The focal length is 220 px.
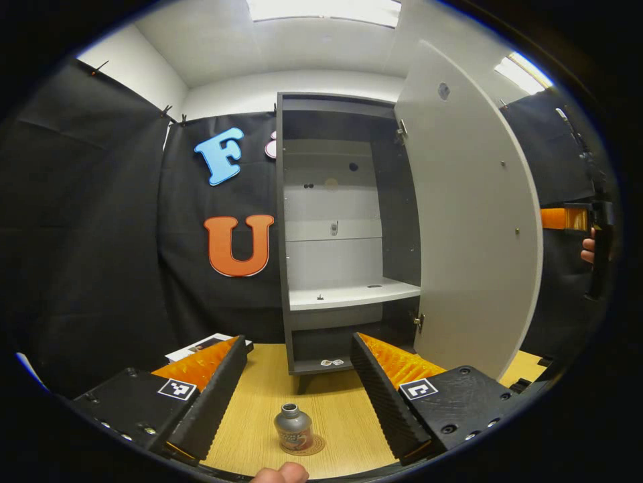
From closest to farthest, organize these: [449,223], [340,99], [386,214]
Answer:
[449,223]
[340,99]
[386,214]

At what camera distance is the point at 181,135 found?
0.837m

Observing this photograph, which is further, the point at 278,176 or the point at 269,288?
the point at 269,288

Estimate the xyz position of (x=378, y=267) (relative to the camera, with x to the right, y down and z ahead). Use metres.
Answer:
(0.206, 0.108, 0.754)

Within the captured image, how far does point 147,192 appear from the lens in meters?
0.698

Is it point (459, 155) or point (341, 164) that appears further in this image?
point (341, 164)

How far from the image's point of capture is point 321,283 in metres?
0.719

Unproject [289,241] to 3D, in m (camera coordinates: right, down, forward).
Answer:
(-0.105, 0.001, 0.702)

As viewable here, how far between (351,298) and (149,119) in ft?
4.097

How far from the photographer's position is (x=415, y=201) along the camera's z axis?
1.720ft

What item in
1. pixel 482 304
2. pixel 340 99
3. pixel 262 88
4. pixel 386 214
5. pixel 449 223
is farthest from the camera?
pixel 262 88

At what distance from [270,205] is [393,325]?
0.727 m

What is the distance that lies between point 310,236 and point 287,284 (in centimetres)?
30.2

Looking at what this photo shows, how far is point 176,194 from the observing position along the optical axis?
81.1 centimetres

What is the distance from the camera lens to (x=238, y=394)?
0.426 m

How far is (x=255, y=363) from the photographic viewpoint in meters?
0.627

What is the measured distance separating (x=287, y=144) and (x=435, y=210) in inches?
23.08

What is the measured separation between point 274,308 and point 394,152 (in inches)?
31.80

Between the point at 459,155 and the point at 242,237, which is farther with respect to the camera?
the point at 242,237

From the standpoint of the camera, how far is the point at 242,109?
111.4 centimetres

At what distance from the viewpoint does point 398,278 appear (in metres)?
0.643

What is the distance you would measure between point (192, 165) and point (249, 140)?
318mm

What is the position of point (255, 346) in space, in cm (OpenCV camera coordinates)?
(-26.6, 49.7, 76.3)
